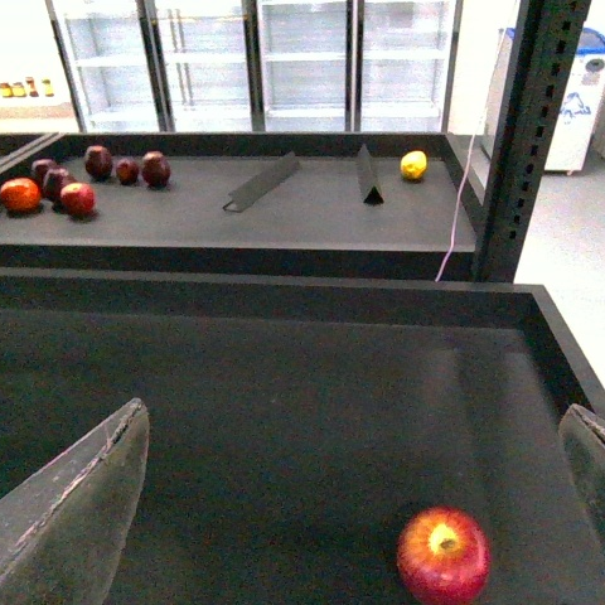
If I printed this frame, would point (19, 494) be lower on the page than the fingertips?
yes
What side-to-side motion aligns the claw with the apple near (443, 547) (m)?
right: 0.102 m
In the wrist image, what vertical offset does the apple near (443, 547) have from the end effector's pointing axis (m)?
down: 0.317 m
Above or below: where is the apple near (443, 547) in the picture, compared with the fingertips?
below
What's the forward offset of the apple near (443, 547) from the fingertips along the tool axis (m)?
0.189 m
